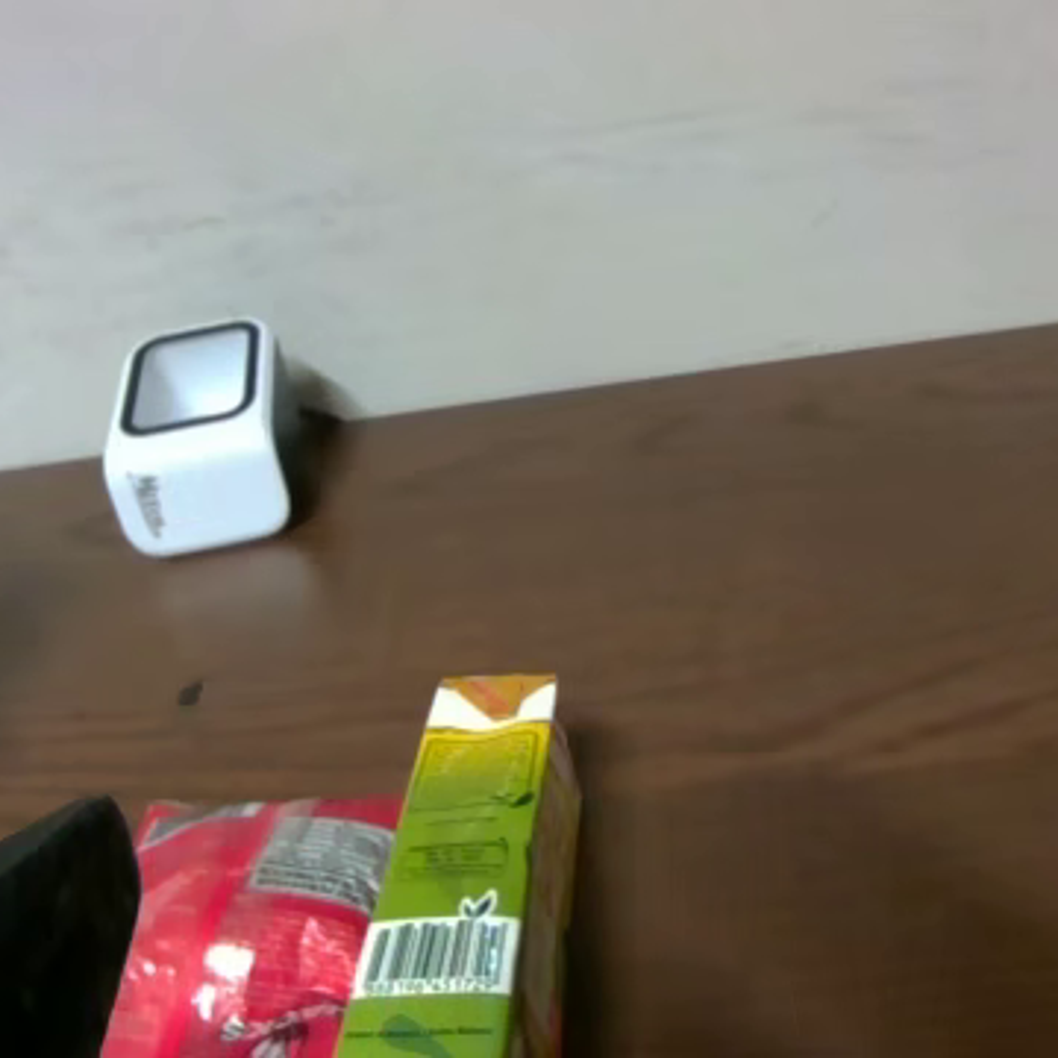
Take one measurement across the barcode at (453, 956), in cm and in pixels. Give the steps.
Real size ≈ 3.4 cm
Endpoints: (365, 956), (512, 956)
Size in the image = 512 - 365 = 147 px
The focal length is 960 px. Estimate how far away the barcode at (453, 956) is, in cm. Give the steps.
Distance = focal length · real size / size in the image = 960 · 3.4 / 147 = 22.2 cm
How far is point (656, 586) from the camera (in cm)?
42.3
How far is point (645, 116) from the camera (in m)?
0.535
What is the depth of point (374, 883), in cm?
26.4
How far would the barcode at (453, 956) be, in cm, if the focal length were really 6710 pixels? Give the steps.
Distance = focal length · real size / size in the image = 6710 · 3.4 / 147 = 155.2 cm
